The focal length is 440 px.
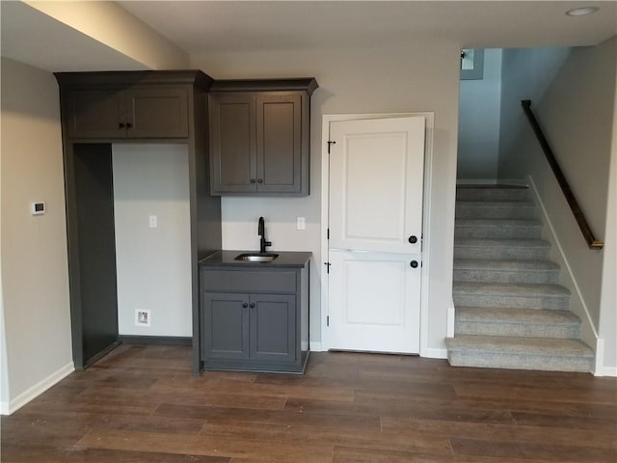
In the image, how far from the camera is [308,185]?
366 cm

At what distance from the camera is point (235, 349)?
3.52 meters

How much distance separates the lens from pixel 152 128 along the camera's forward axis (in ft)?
11.0

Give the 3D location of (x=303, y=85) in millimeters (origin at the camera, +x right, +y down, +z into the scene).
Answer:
(-42, -1146, 3461)

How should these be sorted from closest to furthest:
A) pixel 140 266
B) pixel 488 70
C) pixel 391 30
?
1. pixel 391 30
2. pixel 140 266
3. pixel 488 70

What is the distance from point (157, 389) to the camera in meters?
3.26

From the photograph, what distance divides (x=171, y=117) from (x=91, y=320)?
1.84 meters

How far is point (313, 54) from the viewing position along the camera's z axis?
3.74 m

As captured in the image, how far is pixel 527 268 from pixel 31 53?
4333 millimetres

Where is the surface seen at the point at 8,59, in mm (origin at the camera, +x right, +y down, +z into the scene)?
(-1940, -1112, 2850)

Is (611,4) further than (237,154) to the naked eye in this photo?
No

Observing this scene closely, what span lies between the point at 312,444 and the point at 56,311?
2.20 m

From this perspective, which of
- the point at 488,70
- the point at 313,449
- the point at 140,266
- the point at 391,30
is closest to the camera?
the point at 313,449

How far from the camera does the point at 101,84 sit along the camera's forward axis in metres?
3.33

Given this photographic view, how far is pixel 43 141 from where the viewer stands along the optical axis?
10.5 ft

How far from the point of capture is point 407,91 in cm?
366

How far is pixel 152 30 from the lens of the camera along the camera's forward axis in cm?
323

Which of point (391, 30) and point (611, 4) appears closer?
point (611, 4)

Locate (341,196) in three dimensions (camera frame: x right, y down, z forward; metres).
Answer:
(0.28, -0.30, 3.72)

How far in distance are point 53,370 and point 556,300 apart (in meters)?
4.22

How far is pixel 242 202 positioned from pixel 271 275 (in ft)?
2.82

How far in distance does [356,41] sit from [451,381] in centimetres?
278

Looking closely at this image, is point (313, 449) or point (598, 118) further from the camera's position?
point (598, 118)
